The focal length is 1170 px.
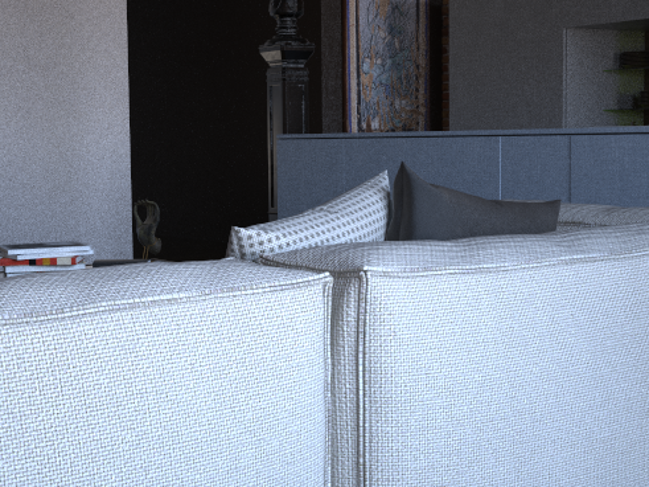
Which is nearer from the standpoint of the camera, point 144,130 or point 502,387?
point 502,387

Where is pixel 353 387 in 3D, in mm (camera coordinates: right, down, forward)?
(40, 206, 1700)

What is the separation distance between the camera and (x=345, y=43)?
26.7 feet

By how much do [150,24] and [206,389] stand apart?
8784 millimetres

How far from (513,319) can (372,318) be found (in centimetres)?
27

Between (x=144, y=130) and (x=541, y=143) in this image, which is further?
(x=144, y=130)

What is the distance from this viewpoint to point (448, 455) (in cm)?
175

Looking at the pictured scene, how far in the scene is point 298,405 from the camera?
5.24ft

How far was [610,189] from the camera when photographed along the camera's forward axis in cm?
388

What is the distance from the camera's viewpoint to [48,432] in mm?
1358

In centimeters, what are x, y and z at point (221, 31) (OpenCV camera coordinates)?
(-80, -165, 906)

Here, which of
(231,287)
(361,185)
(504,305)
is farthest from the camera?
(361,185)

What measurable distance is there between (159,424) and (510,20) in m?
6.17

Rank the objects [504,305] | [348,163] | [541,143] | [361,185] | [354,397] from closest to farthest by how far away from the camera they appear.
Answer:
1. [354,397]
2. [504,305]
3. [361,185]
4. [541,143]
5. [348,163]

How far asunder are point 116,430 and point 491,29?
631cm

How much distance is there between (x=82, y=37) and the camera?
697 cm

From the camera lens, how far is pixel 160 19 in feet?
32.1

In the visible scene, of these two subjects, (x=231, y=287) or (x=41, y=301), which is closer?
(x=41, y=301)

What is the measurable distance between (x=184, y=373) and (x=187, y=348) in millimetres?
32

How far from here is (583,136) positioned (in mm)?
3948

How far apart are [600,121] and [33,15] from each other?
342cm

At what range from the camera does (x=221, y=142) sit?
30.0 ft

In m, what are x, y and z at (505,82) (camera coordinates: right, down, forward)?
(1.10, -0.98, 7.33)
